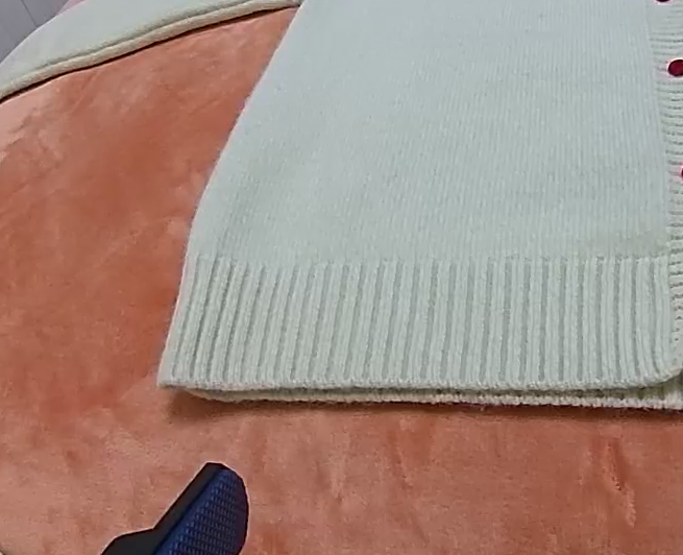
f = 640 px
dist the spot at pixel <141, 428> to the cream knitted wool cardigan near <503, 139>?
Approximately 22.0 centimetres.
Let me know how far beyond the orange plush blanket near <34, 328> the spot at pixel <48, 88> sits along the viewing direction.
Approximately 16.3 centimetres.
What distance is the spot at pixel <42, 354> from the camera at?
Approximately 31.3 centimetres.
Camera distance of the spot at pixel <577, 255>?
Approximately 25.4 centimetres.
